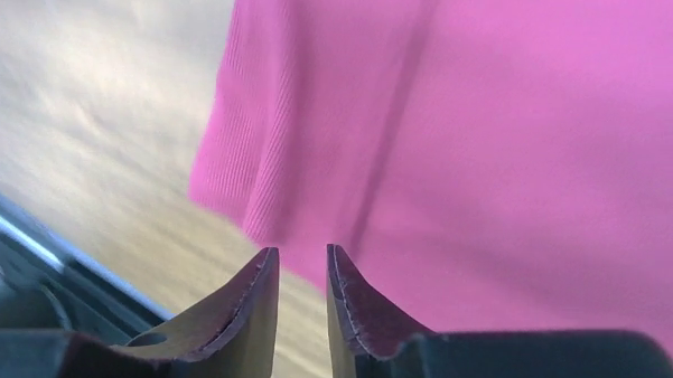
Compared with the fingertips, the metal rail near 40,244 sits off to the side by 8.4 in to the left.
For the fingertips to be even with the metal rail near 40,244, the arm must advance 4.6 in.
